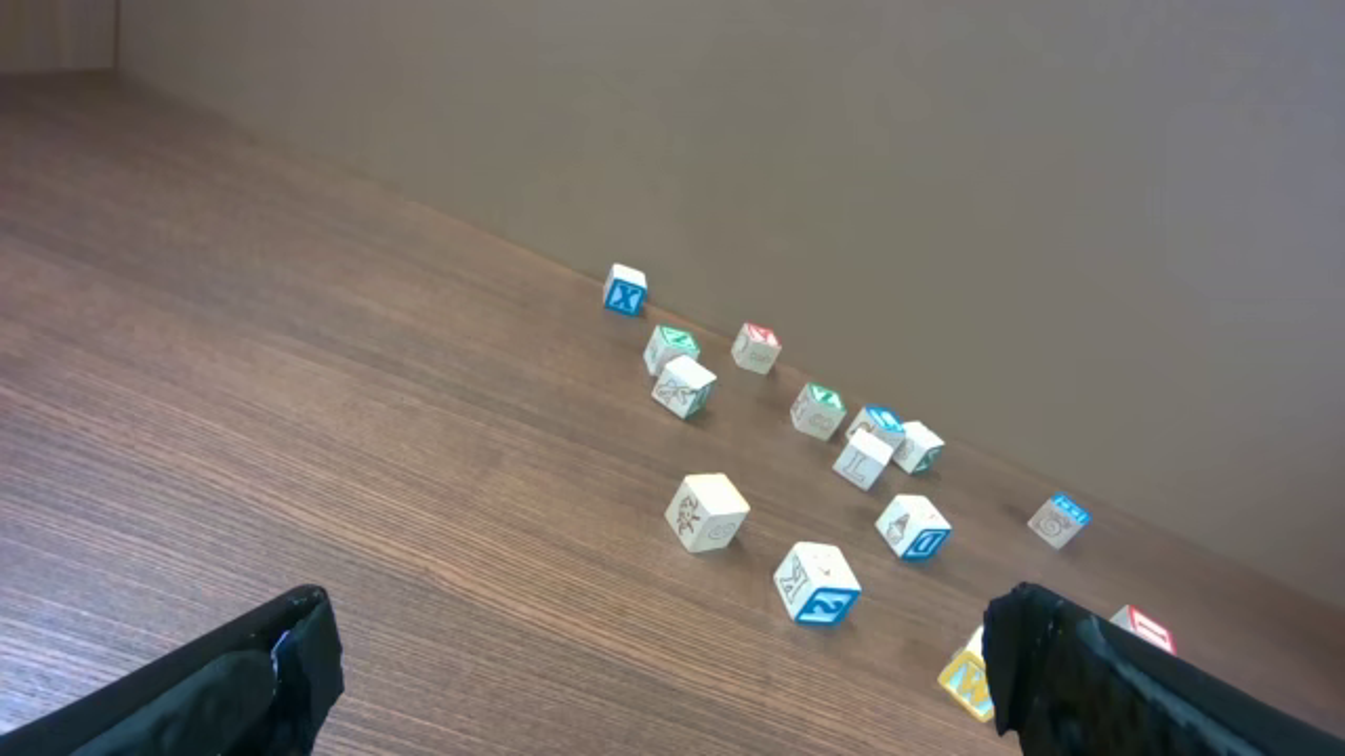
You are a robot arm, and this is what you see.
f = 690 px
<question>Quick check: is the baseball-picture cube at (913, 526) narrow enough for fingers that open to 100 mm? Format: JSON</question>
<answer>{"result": true}</answer>
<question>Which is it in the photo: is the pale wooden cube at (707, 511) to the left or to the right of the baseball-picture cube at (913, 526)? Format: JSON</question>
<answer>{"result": "left"}</answer>
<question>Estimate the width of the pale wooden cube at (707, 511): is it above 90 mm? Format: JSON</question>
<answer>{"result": false}</answer>
